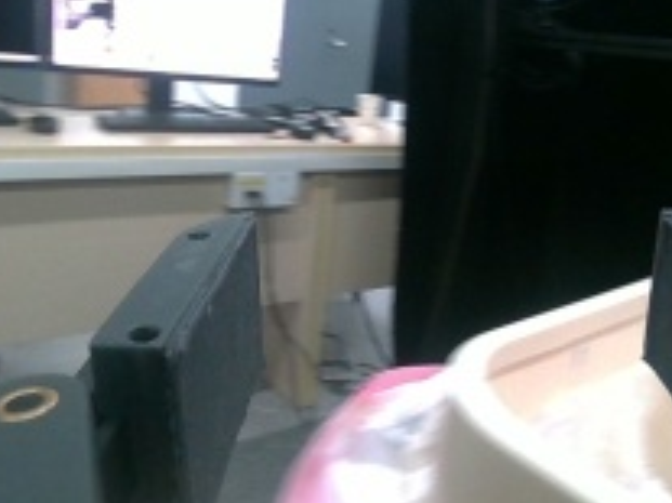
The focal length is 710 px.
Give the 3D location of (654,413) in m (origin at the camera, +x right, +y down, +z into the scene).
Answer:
(0.104, 0.053, 0.226)

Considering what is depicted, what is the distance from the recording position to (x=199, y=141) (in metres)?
1.584

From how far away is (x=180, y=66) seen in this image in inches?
70.30

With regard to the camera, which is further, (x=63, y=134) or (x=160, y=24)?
(x=160, y=24)

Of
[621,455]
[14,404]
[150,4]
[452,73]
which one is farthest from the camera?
[150,4]

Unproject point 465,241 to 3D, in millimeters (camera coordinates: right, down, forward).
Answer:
(290, -22, 1553)

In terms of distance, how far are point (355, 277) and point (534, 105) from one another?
2.126ft

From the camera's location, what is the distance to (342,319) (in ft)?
6.897

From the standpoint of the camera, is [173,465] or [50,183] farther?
[50,183]

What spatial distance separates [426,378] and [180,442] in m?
0.165

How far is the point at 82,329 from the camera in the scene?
1.515 m

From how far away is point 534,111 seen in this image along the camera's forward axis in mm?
1486

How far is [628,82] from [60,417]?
1.419 metres

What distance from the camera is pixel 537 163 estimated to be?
4.960 ft

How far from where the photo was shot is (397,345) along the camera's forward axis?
1.648 m

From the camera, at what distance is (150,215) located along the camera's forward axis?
4.956 feet

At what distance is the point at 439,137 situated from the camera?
4.916 feet

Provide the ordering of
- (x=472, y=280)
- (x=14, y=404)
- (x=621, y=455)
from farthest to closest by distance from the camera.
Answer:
1. (x=472, y=280)
2. (x=621, y=455)
3. (x=14, y=404)

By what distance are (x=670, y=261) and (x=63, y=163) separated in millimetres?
1401

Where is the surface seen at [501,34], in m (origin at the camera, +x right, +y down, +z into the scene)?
(0.348, -0.457, 1.443)

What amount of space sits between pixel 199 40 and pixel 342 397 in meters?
0.999

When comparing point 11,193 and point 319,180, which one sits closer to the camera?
point 11,193

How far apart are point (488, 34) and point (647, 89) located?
0.346 m
